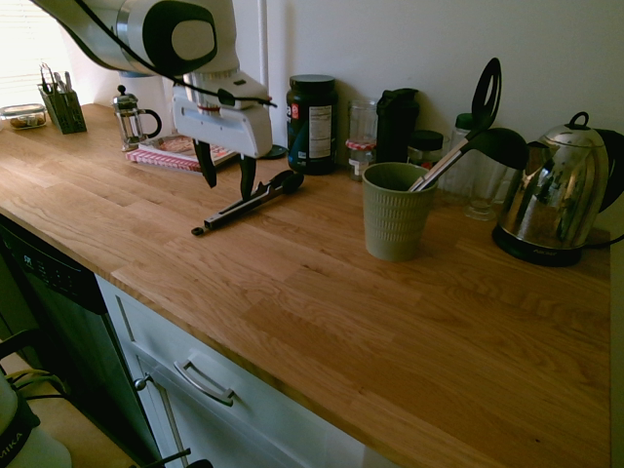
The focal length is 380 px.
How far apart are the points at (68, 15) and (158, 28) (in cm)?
12.0
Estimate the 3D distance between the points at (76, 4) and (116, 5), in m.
0.046
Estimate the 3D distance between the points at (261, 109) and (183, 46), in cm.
15.0
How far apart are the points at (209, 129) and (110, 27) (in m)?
0.205
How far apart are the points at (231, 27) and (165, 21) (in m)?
0.128
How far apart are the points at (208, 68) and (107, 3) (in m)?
0.142
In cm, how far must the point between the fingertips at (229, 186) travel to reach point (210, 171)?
4.7
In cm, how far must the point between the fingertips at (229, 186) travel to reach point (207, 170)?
5.2
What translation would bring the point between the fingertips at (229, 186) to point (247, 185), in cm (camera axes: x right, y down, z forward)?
4.0, 0.3, -3.7
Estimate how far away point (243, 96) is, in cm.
56.9
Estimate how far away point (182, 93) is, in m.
0.653
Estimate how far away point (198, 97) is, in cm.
59.7
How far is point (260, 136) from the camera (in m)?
0.609
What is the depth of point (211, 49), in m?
0.522
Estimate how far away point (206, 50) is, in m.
0.516
